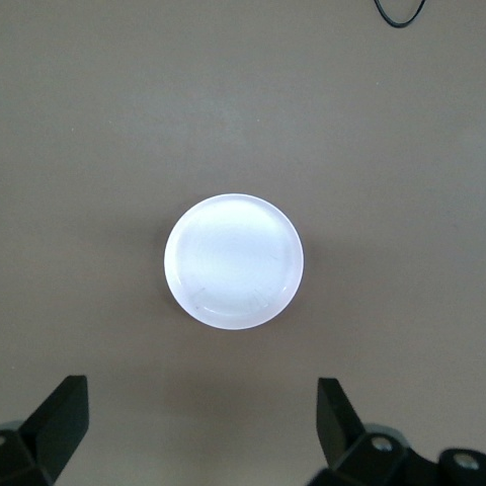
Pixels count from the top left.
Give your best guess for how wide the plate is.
0.184 m.
